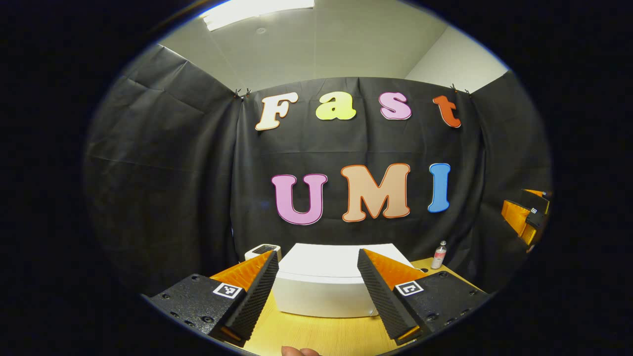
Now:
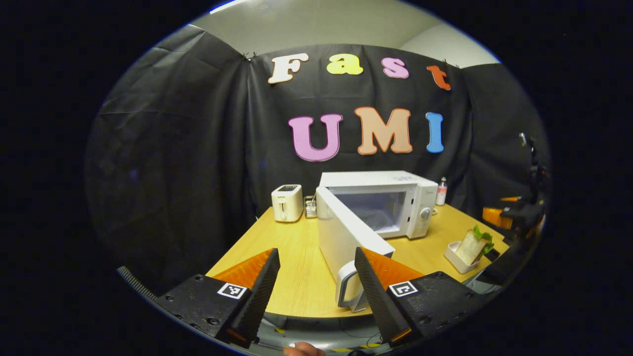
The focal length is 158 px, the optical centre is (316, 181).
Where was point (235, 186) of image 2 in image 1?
[215, 239]
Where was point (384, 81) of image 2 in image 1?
[380, 126]
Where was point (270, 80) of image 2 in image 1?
[257, 126]
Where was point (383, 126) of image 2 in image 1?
[374, 188]
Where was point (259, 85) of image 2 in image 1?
[248, 130]
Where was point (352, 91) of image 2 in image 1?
[342, 142]
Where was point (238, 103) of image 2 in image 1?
[224, 153]
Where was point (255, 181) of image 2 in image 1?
[238, 238]
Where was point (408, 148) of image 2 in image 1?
[405, 212]
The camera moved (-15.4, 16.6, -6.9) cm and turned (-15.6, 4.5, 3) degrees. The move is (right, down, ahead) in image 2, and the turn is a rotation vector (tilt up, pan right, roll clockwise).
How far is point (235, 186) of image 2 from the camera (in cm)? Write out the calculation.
In image 1: (215, 239)
Lens distortion: too large to triangulate
Depth by eye ≈ 79.4 cm
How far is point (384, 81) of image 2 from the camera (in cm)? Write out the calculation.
In image 1: (380, 126)
Lens distortion: too large to triangulate
Depth by eye ≈ 72.7 cm
